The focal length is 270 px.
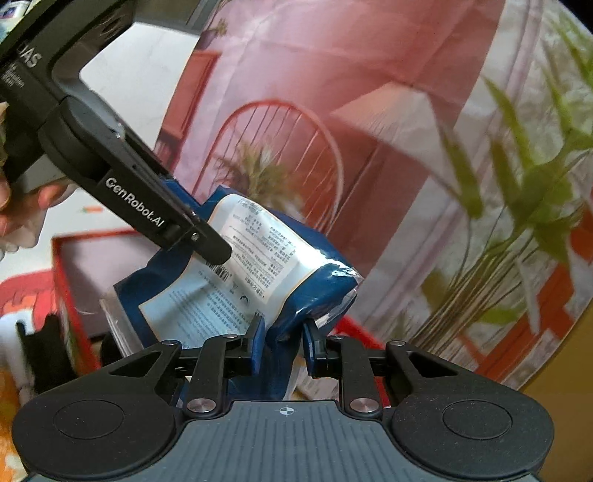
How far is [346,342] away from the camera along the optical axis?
0.306 feet

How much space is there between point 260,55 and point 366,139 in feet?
1.275

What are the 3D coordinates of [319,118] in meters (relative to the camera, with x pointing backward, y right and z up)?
(-0.524, 0.076, 0.293)

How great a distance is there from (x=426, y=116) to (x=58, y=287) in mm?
562

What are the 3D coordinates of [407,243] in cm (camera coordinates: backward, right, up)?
(-46.4, 22.2, 2.8)

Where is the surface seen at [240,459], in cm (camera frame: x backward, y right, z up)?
(-4.1, -0.8, -3.7)

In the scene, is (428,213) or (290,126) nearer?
(428,213)

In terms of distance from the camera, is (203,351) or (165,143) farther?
(165,143)

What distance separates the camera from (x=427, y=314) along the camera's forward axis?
45.3 cm

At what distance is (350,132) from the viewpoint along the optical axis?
0.493 meters

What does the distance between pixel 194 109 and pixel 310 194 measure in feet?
1.664

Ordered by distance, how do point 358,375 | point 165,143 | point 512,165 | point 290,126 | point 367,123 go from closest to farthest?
point 358,375 → point 512,165 → point 367,123 → point 290,126 → point 165,143

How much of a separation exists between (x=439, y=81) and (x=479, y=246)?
12.09 inches

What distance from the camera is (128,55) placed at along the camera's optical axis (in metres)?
0.784

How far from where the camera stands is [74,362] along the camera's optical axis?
16.7 cm

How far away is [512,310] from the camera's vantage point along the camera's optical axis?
0.352m

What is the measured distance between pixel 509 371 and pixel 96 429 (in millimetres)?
579

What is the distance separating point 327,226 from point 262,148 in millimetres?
247

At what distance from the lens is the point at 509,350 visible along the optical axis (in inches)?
13.92

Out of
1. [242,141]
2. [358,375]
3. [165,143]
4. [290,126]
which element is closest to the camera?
[358,375]

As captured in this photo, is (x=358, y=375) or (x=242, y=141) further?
(x=242, y=141)

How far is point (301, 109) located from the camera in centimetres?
54.7

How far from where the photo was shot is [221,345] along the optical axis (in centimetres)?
8.9
